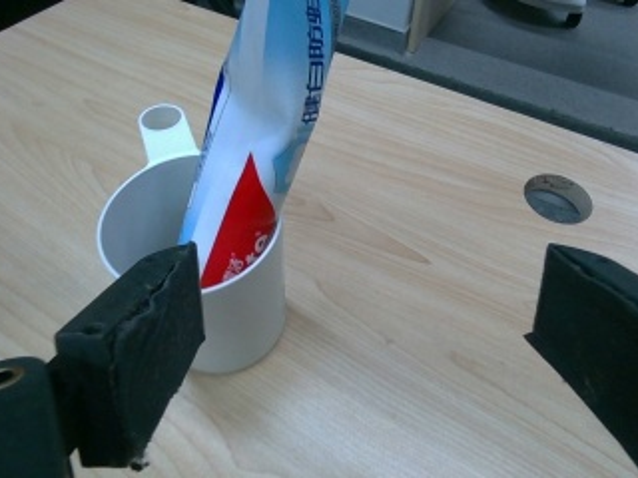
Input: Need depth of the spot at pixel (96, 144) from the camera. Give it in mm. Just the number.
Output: 350
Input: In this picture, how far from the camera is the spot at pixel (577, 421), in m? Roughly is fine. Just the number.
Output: 0.22
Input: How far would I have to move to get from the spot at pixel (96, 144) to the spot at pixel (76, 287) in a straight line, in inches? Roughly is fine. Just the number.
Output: 5
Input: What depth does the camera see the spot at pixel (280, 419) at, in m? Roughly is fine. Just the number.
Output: 0.23
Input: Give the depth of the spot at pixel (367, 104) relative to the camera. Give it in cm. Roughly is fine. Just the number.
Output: 38
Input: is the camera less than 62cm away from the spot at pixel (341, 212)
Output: yep
